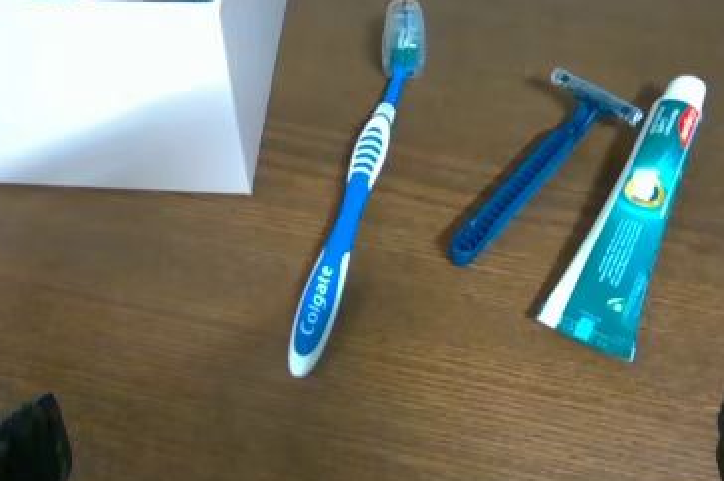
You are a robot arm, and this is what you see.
Q: How far does the blue-and-white toothpaste tube at (591,311) sit to either side of the jaws?
A: 0.08 metres to the right, roughly.
Q: Which direction along the image's vertical axis must the gripper shift to point at the toothbrush at (406,26)?
A: Up.
Q: The blue razor at (601,104) - right of the hand or not? (yes/no)
A: yes
Q: Is the toothbrush at (406,26) leftward or rightward of the gripper?
A: Right, judging by the image.
Q: How far into the scene is the blue-and-white toothpaste tube at (591,311), counting from the camera?
A: The camera is 0.23 metres from the blue-and-white toothpaste tube at (591,311).
Q: So how far away from us is the toothbrush at (406,26) in this picture?
A: 0.31 metres, roughly.
Q: How far does the hand have to reach forward to get level with the blue razor at (601,104)?
A: Around 0.21 metres forward.
